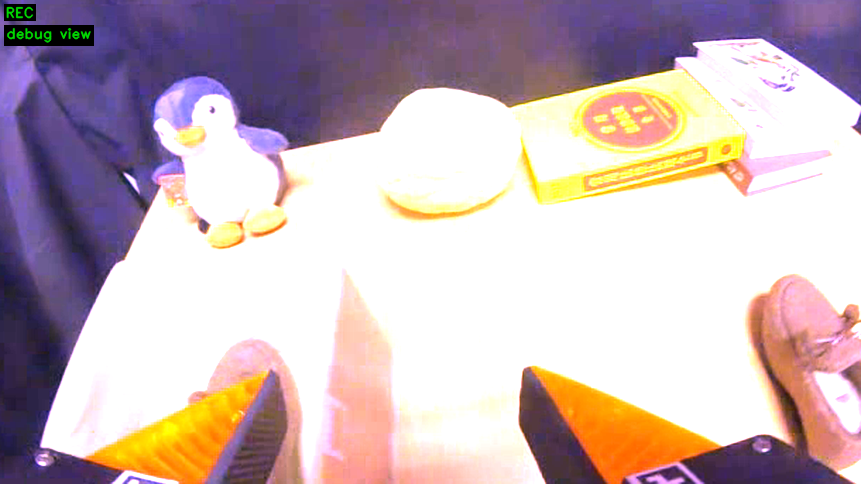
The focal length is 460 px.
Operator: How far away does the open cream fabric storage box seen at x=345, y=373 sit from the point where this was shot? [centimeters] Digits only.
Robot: 25.7
